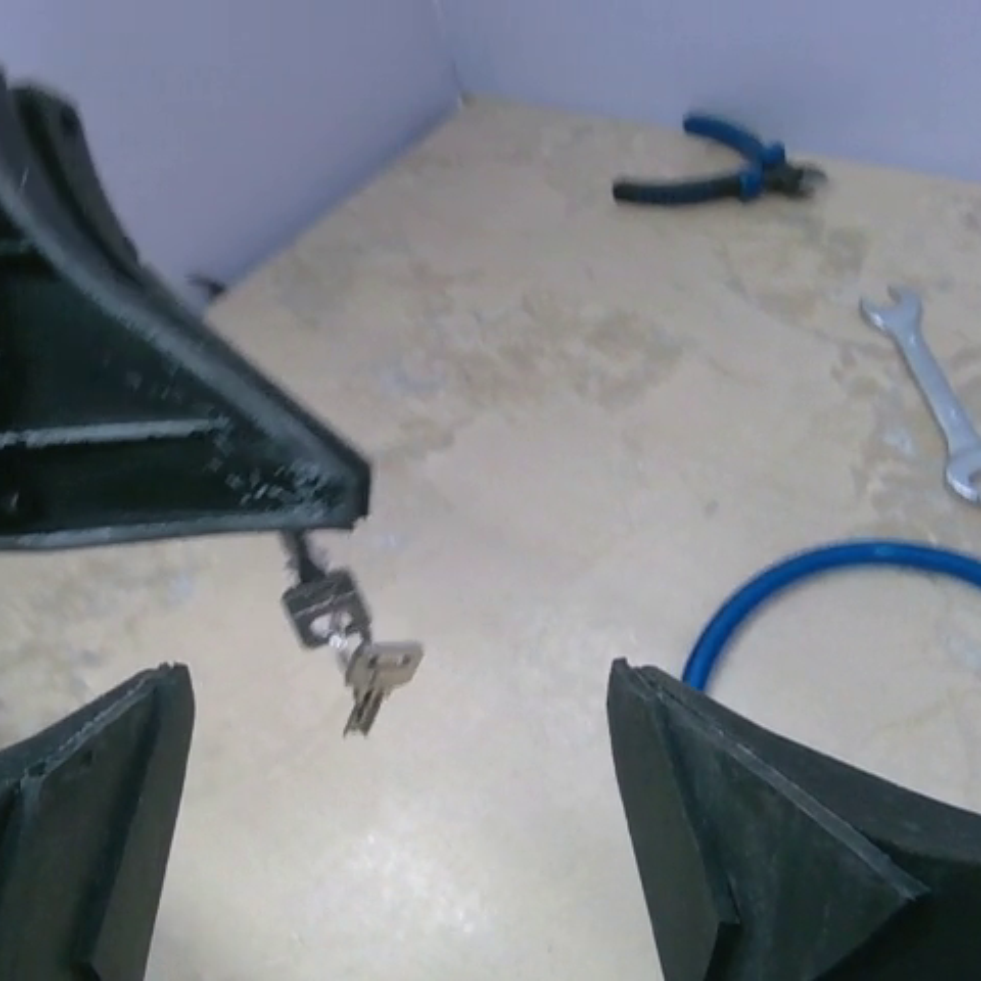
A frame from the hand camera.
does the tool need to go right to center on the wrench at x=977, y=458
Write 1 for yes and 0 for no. 1
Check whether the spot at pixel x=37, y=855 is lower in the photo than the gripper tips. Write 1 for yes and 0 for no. 1
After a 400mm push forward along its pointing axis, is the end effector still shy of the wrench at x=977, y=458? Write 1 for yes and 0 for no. 0
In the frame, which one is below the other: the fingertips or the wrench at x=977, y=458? the fingertips
